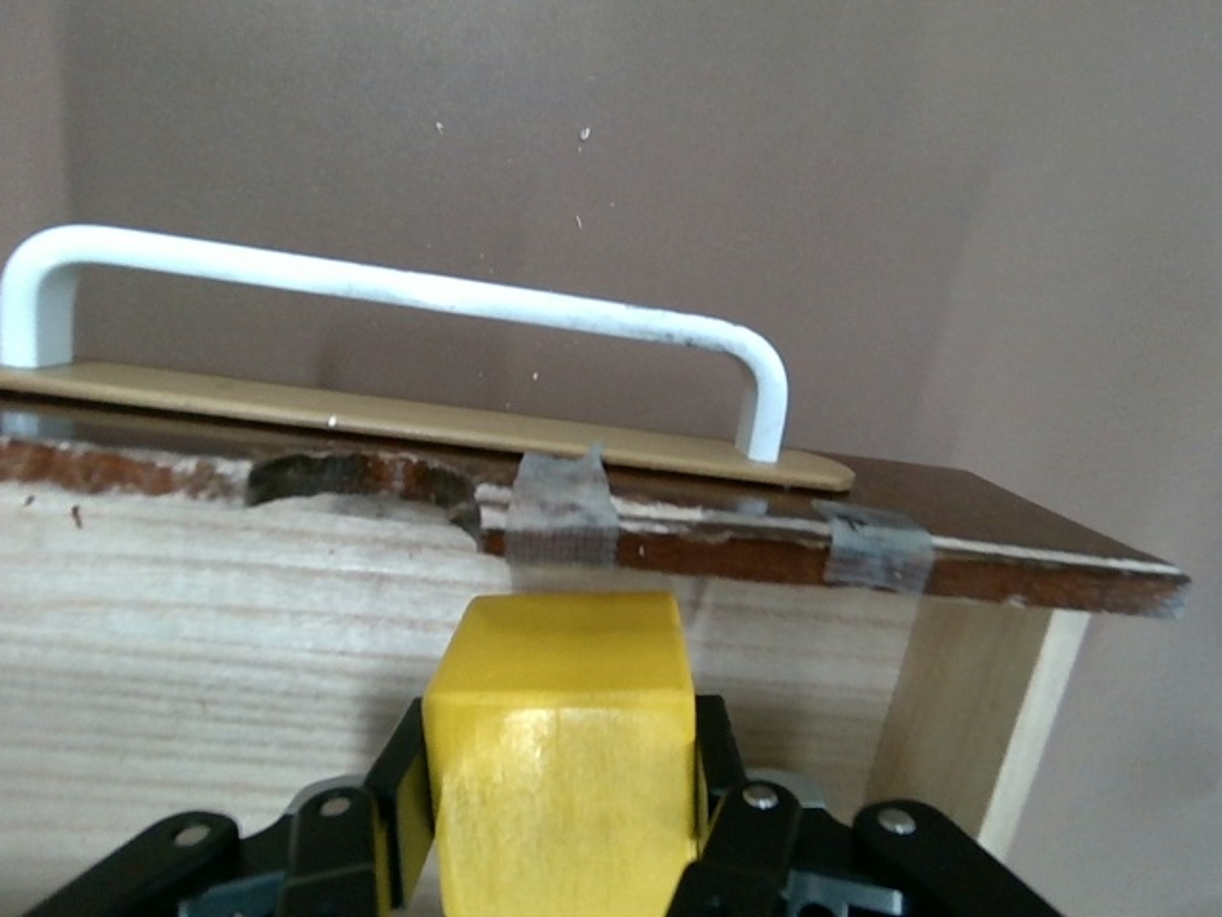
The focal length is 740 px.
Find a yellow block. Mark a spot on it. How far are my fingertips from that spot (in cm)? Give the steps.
Where the fingertips would meet: pixel (566, 730), depth ≈ 16.4 cm
Yellow block: pixel (558, 746), depth ≈ 13.3 cm
Ahead = object depth − fingertip depth = 13.3 − 16.4 = -3.1 cm
Right of the fingertips ≈ 0.1 cm
Down from the fingertips ≈ -0.8 cm
Distance = √(ahead² + right² + down²) = √((-3.1)² + 0.1² + (-0.8)²) = 3.2 cm
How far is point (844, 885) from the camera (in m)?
0.10
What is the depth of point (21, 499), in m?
0.18
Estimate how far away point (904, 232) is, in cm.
30.7
